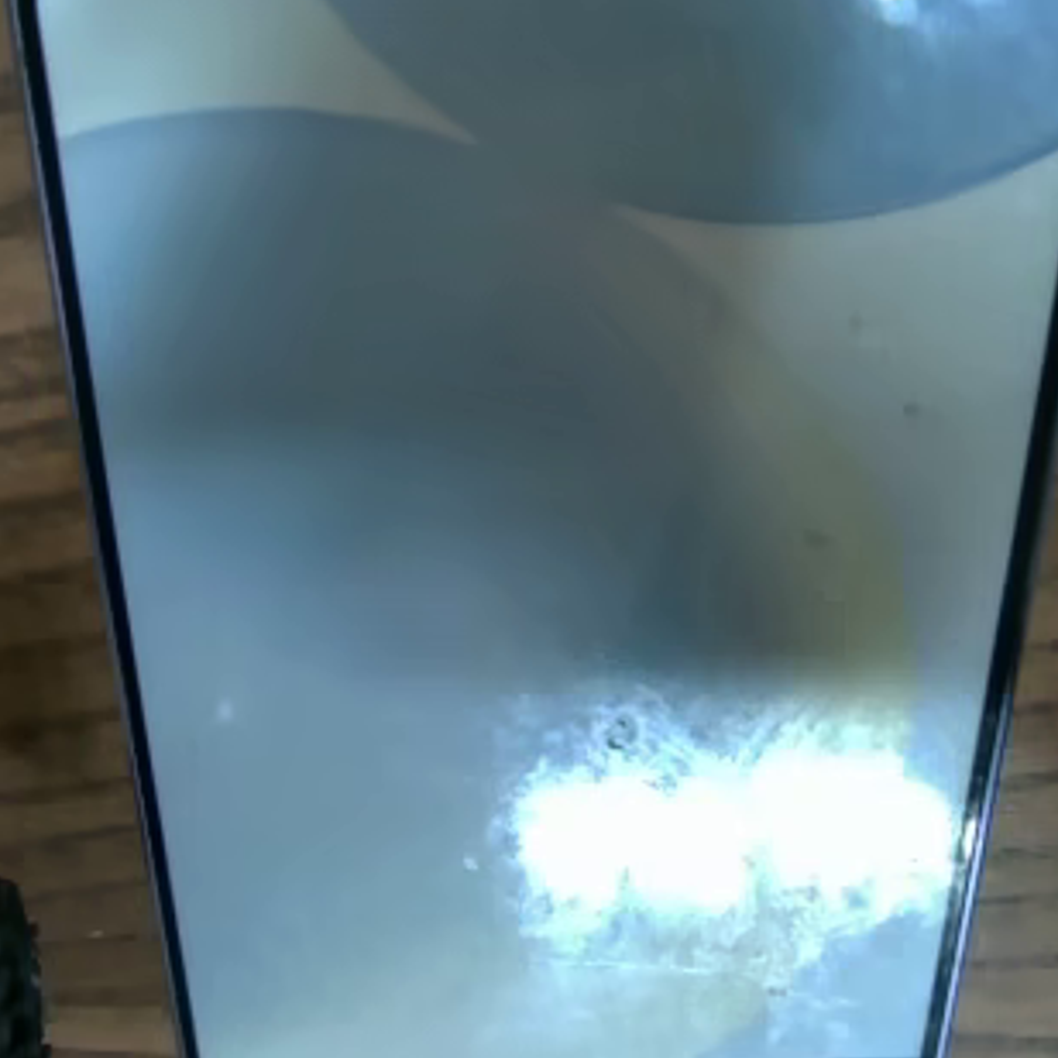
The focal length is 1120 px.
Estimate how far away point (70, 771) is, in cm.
10.9
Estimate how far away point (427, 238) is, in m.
0.080
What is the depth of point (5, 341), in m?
0.092
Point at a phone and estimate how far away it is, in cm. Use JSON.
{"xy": [578, 218], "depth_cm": 7.9}
